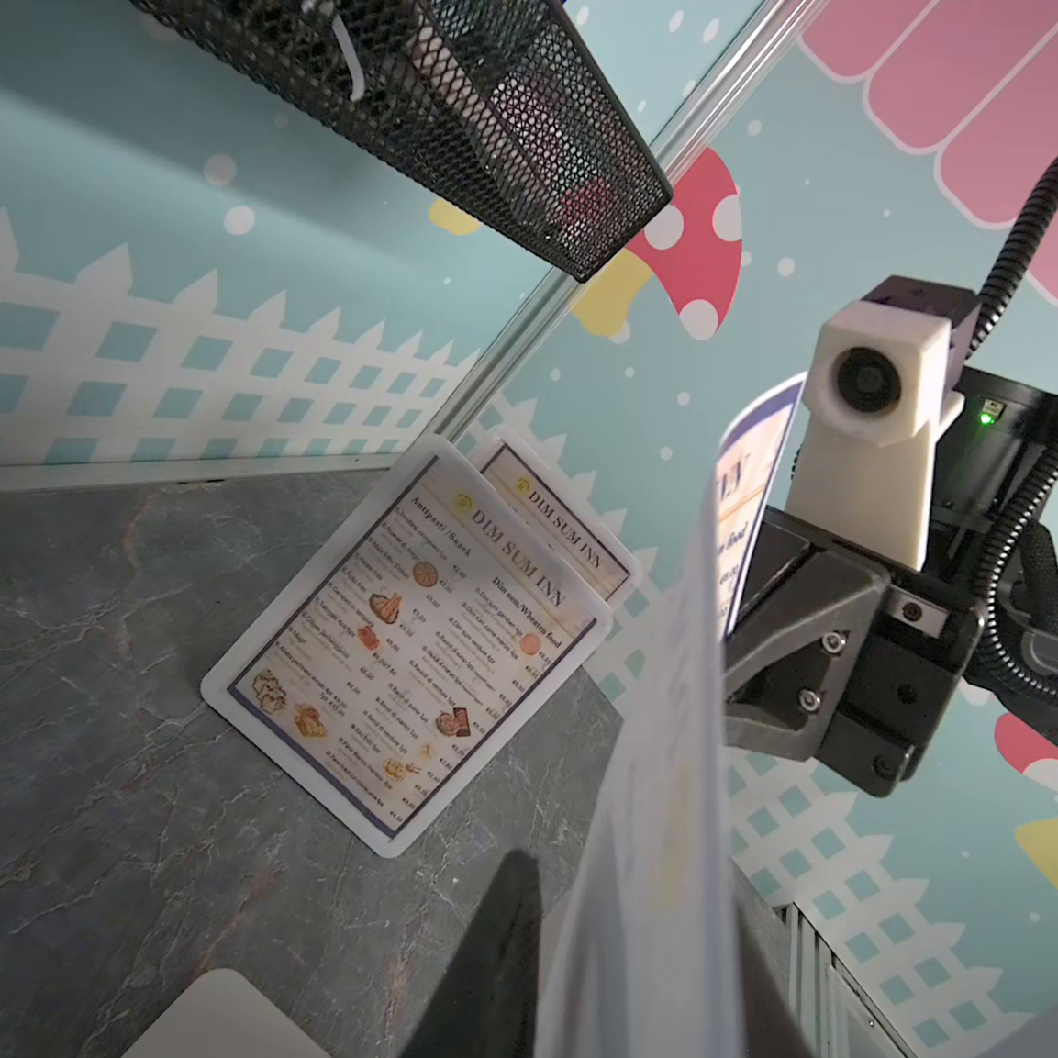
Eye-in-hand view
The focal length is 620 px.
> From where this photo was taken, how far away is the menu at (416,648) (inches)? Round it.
The depth is 16 inches.
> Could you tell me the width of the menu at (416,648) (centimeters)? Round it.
That'd be about 22 centimeters.
